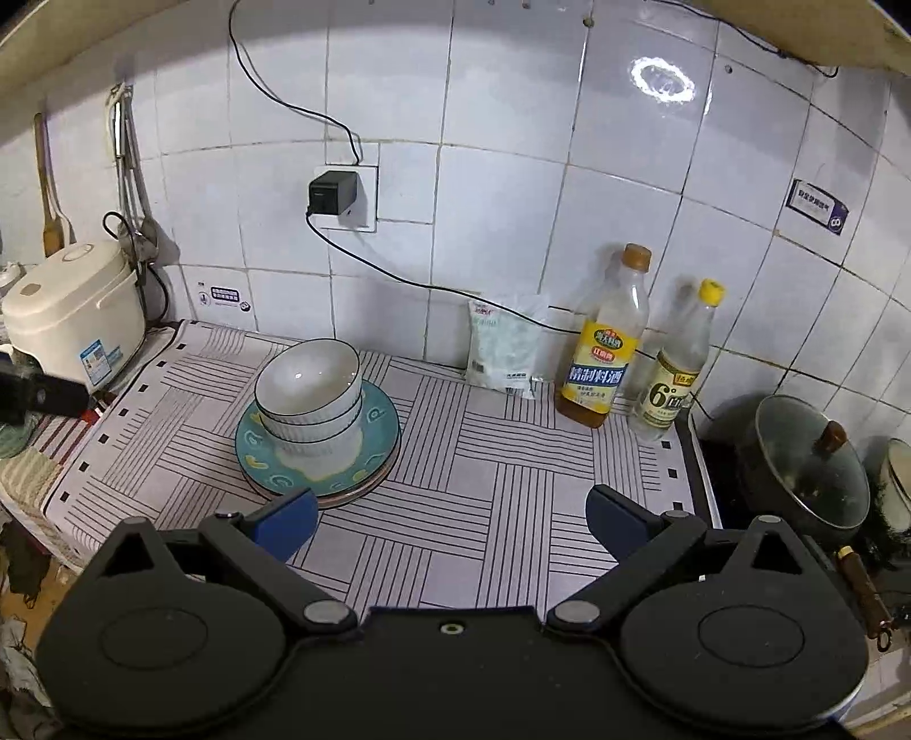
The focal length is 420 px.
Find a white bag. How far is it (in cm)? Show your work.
Pixel: (504, 348)
Opposite edges: (504, 391), (509, 295)
Apparent size = √((509 − 504)² + (391 − 295)²) = 96 px
Actual size ≈ 13.3 cm
Distance = focal length × actual size / apparent size = 420 × 13.3 / 96 = 58.2 cm
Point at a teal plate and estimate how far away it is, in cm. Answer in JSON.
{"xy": [376, 433], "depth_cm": 49.9}
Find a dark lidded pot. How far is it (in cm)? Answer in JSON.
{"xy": [809, 461], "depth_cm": 47.5}
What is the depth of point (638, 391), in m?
0.63
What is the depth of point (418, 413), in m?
0.57
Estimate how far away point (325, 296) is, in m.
0.61
